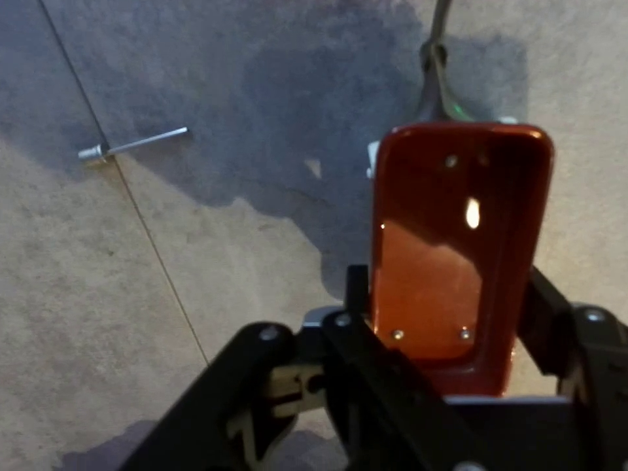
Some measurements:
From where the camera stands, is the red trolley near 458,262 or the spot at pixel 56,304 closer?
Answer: The nearer one is the red trolley near 458,262.
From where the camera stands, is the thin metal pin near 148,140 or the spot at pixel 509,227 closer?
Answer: The nearer one is the spot at pixel 509,227.
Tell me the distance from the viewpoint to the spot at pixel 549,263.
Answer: It's 18.5 centimeters away.
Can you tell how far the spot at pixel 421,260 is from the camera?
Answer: Its depth is about 15.7 centimeters.
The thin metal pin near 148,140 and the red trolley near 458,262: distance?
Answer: Roughly 11.5 centimeters in a straight line.
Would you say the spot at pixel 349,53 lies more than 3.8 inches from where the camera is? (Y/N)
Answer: Y.
